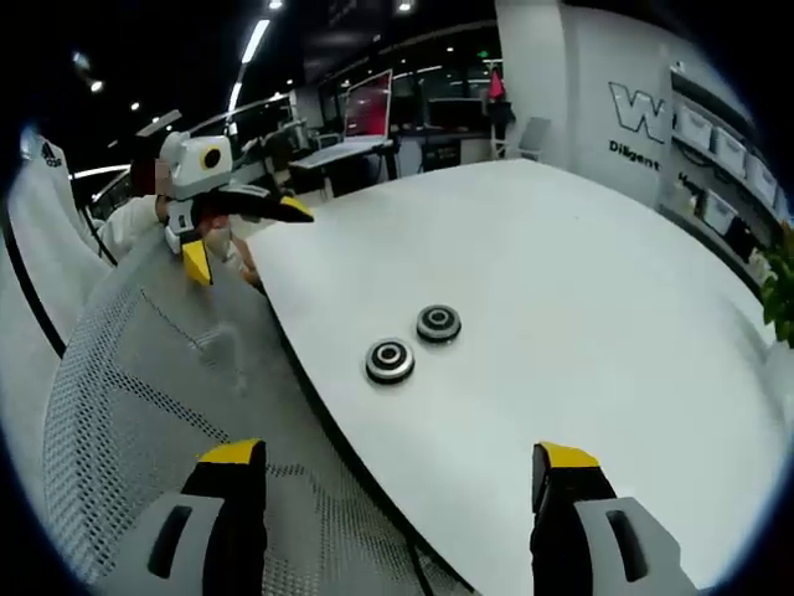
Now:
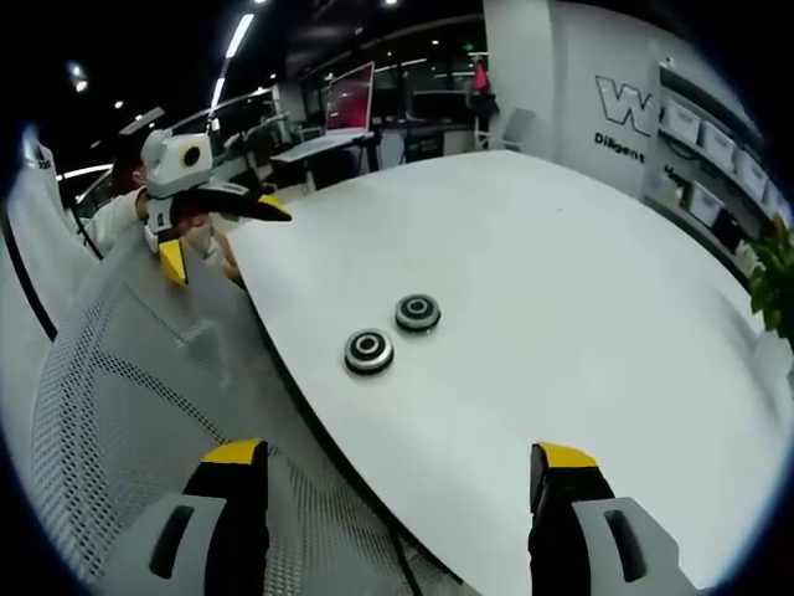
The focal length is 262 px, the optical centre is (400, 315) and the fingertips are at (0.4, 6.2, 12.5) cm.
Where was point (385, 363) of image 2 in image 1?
[406, 372]
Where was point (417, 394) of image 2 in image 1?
[437, 404]
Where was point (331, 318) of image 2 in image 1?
[352, 327]
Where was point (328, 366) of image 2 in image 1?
[349, 375]
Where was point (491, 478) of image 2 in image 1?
[504, 486]
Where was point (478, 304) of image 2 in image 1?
[497, 315]
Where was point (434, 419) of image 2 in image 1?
[453, 429]
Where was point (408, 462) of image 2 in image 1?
[426, 472]
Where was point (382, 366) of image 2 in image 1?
[403, 376]
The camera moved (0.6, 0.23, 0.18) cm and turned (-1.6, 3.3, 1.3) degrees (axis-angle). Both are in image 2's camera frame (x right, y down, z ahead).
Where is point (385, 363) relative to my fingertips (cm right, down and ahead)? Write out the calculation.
Match in image 1: (406, 372)
Lens distortion: small
With the camera's turn undone = (406, 372) rotated by (1.6, -3.3, -1.3) degrees = (392, 364)
Shift in x = 392 - 385 = 7 px, too small to triangulate
Estimated depth ≈ 22.0 cm
Right of the camera = (x - centre x) · depth / focal length = (385 - 400) · 22.0 / 262 = -1.3 cm
Down from the camera = (y - centre y) · depth / focal length = (363 - 315) · 22.0 / 262 = 4.0 cm
Offset = (right, down, depth) - fingertips = (-1.3, 4.0, 22.0) - (0.4, 6.2, 12.5) = (-1.7, -2.2, 9.5) cm
Between the fingers? no
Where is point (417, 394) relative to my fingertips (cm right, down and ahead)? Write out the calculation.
Match in image 1: (437, 404)
Lens distortion: small
With the camera's turn undone = (437, 404) rotated by (1.6, -3.3, -1.3) degrees = (423, 395)
Shift in x = 423 - 417 = 6 px, too small to triangulate
Estimated depth ≈ 20.9 cm
Right of the camera ≈ 1.4 cm
Down from the camera ≈ 6.5 cm
Offset = (right, down, depth) - fingertips = (1.4, 6.5, 20.9) - (0.4, 6.2, 12.5) = (1.0, 0.3, 8.4) cm
Between the fingers? no
